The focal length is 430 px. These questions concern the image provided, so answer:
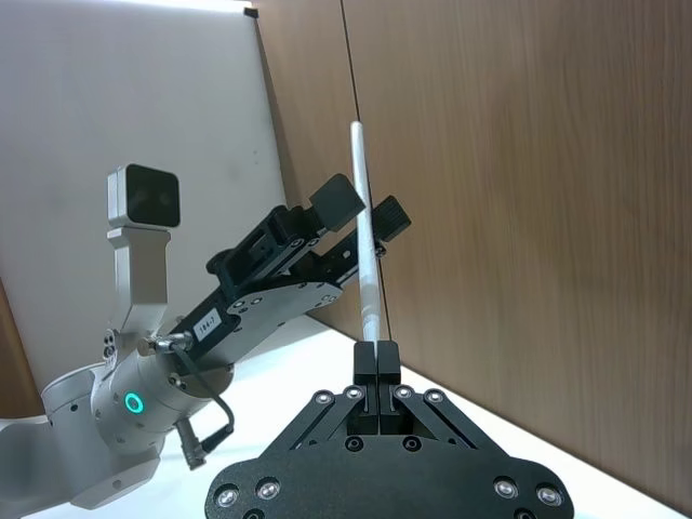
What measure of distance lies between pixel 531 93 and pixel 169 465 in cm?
56.6

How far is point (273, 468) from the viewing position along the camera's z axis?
0.319 ft

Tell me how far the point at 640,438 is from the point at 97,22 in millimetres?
951

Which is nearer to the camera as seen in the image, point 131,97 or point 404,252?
point 404,252

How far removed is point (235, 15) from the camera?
842mm

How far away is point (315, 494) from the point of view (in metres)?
0.091

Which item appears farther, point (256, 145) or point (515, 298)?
point (256, 145)

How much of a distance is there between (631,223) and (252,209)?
72.7 cm

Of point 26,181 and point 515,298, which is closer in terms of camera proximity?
point 515,298

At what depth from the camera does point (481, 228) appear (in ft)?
1.375

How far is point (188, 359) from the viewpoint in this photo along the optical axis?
0.245 meters

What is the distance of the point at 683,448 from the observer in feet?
1.009

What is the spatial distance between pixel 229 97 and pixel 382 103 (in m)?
0.454

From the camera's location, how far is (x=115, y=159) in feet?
2.519

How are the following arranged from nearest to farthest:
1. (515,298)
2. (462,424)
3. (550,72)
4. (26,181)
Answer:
1. (462,424)
2. (550,72)
3. (515,298)
4. (26,181)

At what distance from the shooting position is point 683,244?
0.886 feet

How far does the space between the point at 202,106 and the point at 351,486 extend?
2.829 feet

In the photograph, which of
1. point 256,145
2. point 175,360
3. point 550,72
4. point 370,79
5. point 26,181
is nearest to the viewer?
point 175,360

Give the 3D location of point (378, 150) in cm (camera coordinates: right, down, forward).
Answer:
(4.7, -14.2, 55.2)

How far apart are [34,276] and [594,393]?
839 mm

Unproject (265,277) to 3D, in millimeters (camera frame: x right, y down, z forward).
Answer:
(-38, 8, 209)

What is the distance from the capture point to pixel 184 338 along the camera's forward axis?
0.243m

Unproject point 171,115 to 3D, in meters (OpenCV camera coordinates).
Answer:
(-0.326, -0.276, 0.805)
